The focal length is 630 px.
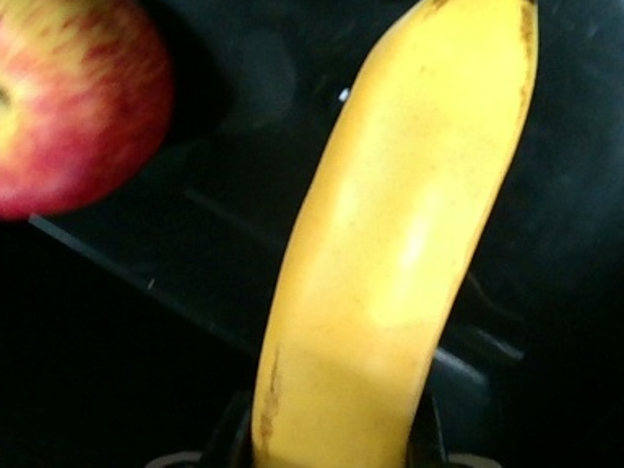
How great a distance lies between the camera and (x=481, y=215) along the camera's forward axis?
0.124m

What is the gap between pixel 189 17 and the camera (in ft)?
0.712

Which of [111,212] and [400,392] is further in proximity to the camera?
[111,212]

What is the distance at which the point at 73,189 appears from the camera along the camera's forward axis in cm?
18.2

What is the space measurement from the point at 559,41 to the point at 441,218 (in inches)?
4.20

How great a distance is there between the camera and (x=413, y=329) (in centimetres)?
12.8

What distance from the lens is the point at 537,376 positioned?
237mm

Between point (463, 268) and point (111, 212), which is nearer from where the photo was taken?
point (463, 268)

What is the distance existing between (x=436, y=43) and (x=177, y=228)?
0.153 meters

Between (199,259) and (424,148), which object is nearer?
(424,148)

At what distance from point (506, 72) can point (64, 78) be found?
0.374 feet

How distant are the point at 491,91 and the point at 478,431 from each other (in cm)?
17.5

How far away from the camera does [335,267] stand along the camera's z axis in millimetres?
125

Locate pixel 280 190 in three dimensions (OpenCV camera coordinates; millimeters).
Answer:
(-11, -16, 231)

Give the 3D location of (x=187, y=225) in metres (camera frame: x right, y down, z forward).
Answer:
(-0.047, -0.004, 0.244)

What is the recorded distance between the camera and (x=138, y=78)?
0.600 feet

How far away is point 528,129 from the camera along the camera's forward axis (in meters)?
0.205

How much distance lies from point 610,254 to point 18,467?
0.201 meters

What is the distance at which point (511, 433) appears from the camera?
0.248 meters

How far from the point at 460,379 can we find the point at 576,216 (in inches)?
3.09

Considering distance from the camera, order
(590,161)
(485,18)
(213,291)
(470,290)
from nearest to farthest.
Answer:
(485,18) < (590,161) < (470,290) < (213,291)

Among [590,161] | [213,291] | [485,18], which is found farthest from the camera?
[213,291]

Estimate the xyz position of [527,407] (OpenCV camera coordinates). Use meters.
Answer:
(0.085, 0.068, 0.243)
